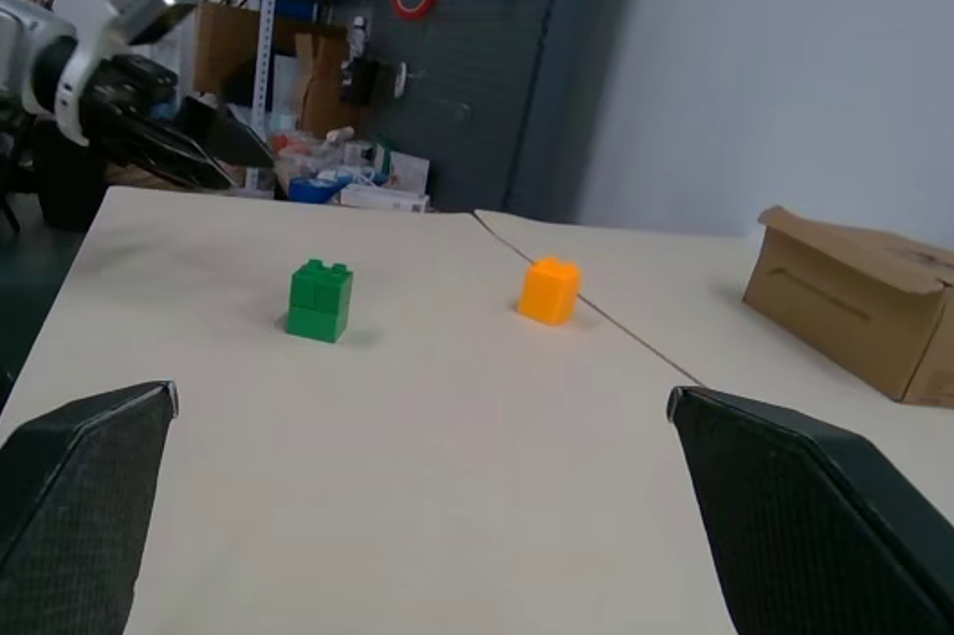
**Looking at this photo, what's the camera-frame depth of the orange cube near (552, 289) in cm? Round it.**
50 cm.

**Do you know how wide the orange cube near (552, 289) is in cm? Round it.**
4 cm.

